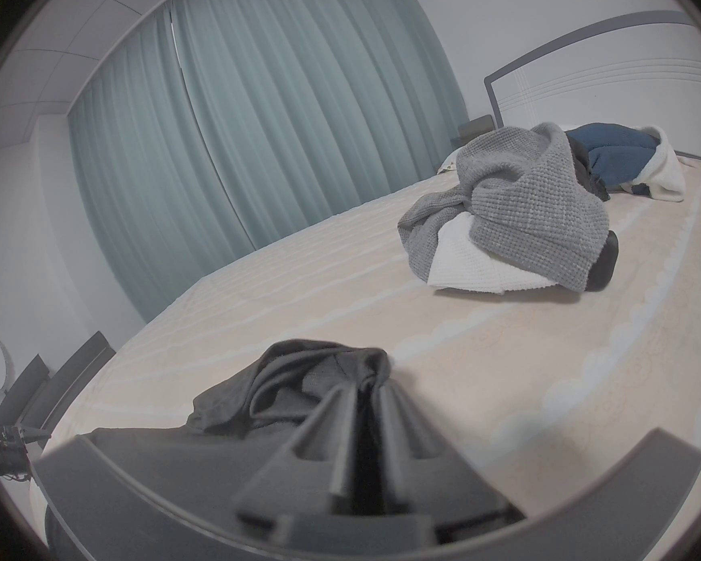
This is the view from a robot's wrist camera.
Operator: how far between pixel 511,172 and pixel 376,190
(Unit: centimeters)
Robot: 123.6 centimeters.
Operator: Tell me the distance from the viewpoint to pixel 511,172. (Unit: centimeters)
Robot: 11.6 centimeters.
Operator: Does the gap between the lens and pixel 340,153 exceed 200 centimeters?
Robot: No.
